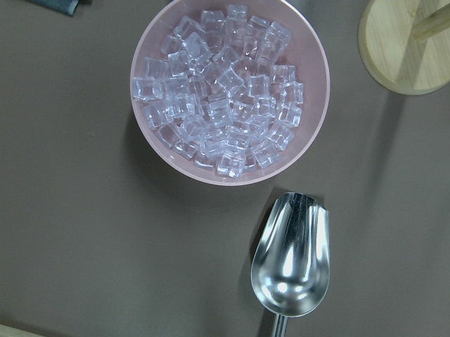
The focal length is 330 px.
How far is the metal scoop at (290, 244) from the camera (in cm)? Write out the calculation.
Physical size ≈ 14.9 cm
Edges: (290, 192), (290, 316)
Size in the image = 316 - 192 = 124 px
Depth = focal length · physical size / size in the image = 330 · 14.9 / 124 = 39.7 cm
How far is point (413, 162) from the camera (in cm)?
43.6
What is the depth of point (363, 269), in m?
0.441
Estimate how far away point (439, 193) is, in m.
0.440
